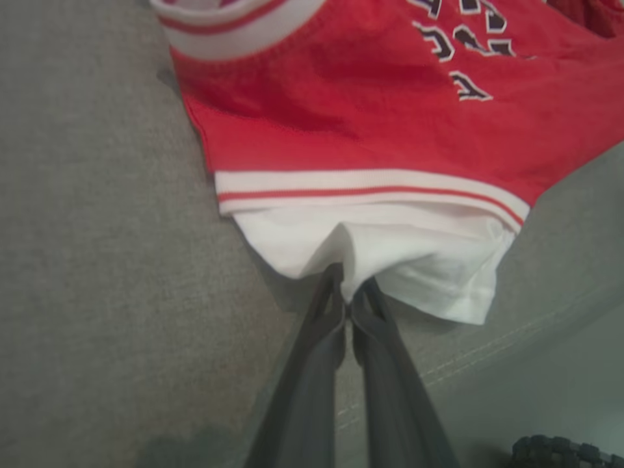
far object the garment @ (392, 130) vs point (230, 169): the garment @ (392, 130)
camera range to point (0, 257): 107 millimetres
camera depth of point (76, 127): 130 millimetres
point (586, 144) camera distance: 185 millimetres
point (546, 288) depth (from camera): 189 millimetres
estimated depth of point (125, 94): 142 millimetres
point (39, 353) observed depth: 102 millimetres
